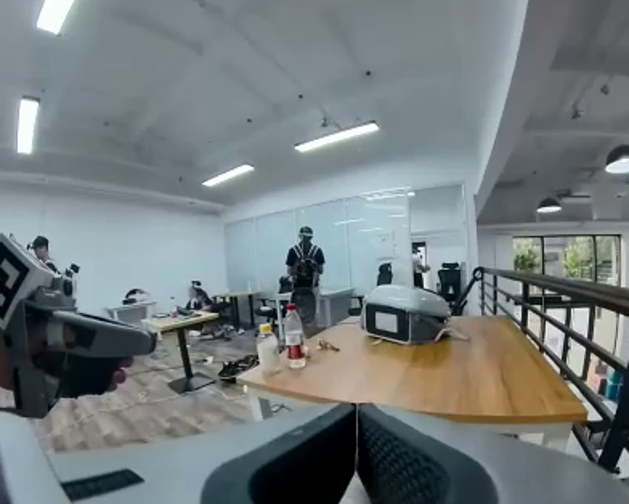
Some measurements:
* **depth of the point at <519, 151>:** 3.79 meters
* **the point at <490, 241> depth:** 5.31 meters
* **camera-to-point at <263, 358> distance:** 0.79 meters
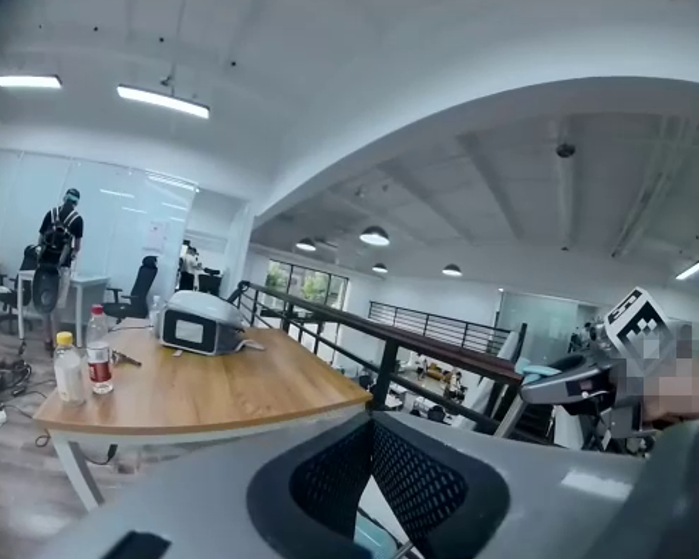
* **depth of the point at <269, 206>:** 3.19 meters
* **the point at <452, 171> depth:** 3.32 meters
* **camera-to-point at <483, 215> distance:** 4.29 meters
